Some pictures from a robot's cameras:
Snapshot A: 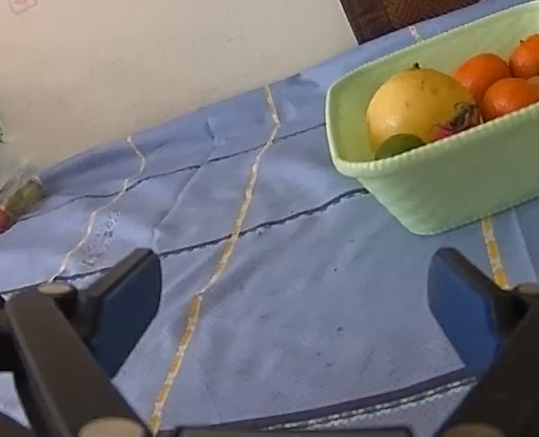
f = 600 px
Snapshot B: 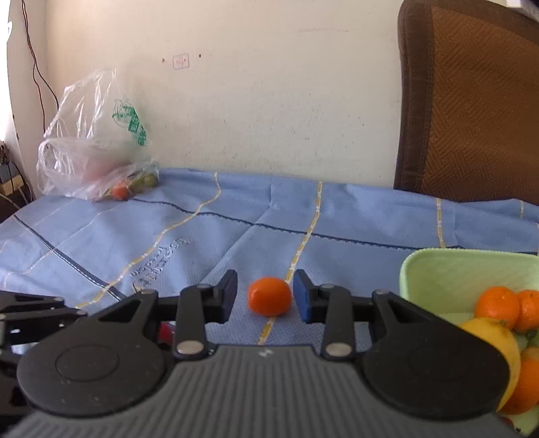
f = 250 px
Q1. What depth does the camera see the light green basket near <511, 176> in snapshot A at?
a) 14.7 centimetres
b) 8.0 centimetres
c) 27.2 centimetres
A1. c

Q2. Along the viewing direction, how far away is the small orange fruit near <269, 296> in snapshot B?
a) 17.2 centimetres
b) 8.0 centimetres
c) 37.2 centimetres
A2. a

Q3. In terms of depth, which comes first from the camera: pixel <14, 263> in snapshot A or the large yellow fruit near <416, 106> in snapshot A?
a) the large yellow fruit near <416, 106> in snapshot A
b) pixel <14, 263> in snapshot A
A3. a

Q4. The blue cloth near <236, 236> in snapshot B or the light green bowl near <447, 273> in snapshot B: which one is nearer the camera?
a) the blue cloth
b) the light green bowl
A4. b

